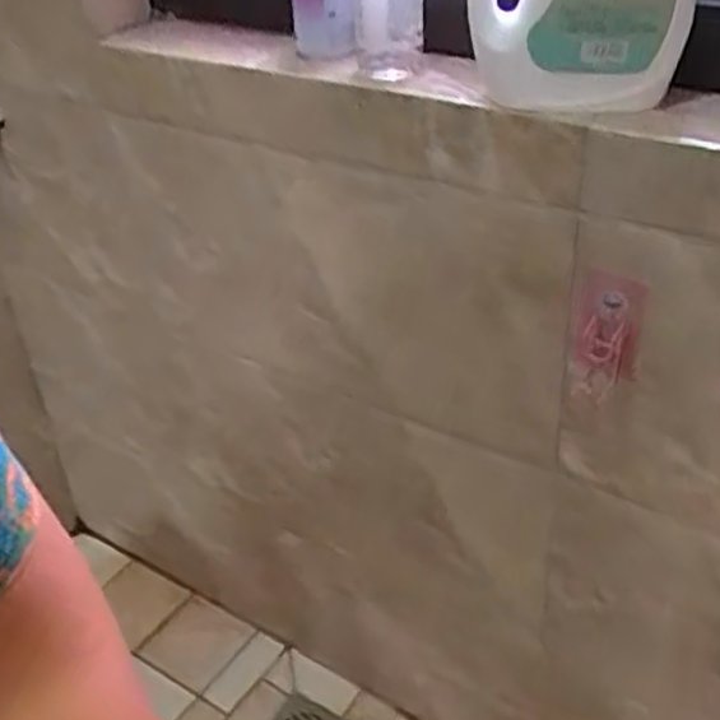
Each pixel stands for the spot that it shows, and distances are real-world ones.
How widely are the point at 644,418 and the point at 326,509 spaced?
52.2 cm

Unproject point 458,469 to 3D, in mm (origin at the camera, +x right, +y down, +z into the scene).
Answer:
(111, 124, 1002)

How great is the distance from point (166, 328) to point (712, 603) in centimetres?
73.7

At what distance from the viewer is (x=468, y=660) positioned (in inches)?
47.17

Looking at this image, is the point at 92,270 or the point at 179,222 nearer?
the point at 179,222

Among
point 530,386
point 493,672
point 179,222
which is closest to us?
point 530,386

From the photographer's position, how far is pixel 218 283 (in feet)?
3.470

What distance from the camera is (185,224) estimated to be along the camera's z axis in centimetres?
102.8

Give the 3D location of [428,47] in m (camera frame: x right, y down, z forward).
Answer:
(0.066, -0.300, 0.839)

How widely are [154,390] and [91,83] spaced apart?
45.5 cm

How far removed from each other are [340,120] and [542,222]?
0.218 meters

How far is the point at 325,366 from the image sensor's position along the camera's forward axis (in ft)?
3.407

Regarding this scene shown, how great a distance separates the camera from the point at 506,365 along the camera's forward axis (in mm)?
869

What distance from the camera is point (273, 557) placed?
4.431ft

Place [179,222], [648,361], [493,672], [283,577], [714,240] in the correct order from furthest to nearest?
[283,577] → [493,672] → [179,222] → [648,361] → [714,240]

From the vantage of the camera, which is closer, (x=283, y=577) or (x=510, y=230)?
(x=510, y=230)

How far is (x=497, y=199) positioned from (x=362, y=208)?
150 millimetres

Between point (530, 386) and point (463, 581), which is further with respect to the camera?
point (463, 581)

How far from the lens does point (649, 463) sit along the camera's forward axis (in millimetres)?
846

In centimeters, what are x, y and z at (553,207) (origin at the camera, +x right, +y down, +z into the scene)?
(16.6, -13.1, 75.0)

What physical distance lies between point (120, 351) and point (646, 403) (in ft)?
2.521

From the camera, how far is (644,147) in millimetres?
690

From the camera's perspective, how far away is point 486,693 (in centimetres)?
121.3
